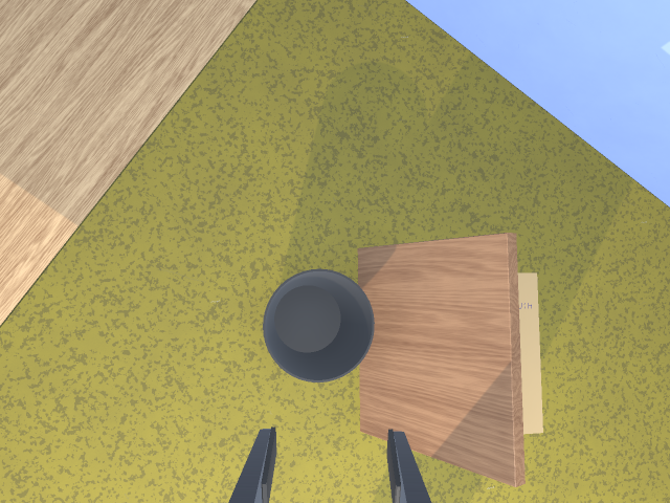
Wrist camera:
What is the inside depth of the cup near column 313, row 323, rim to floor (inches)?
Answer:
3.1
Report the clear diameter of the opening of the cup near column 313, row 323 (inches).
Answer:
3.3
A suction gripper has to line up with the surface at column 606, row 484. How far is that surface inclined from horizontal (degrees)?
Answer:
0
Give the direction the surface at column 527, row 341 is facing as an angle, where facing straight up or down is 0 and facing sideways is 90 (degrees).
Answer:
0
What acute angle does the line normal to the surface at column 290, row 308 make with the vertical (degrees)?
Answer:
0
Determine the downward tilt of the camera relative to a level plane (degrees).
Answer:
80
